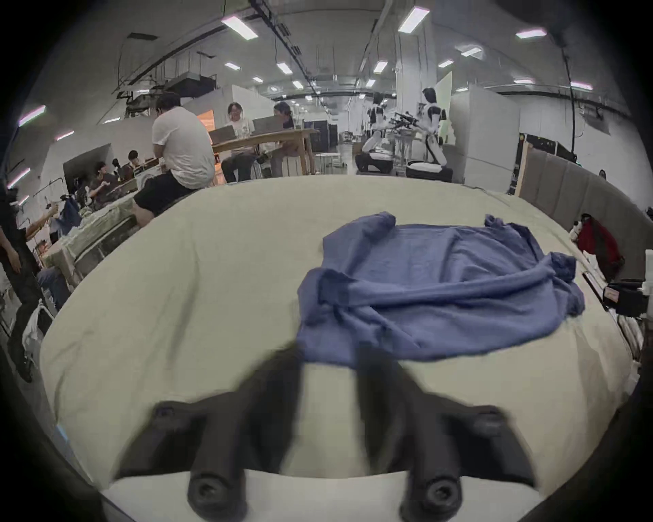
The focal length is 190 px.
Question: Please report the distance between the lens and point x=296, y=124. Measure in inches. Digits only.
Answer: 55.6

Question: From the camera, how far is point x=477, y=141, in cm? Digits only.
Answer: 194.1

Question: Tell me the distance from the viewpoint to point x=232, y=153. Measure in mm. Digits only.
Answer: 2185

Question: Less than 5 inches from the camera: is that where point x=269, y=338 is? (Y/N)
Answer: N

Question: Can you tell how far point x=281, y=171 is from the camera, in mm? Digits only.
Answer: 2296

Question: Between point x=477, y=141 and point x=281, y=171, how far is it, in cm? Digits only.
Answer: 294.2

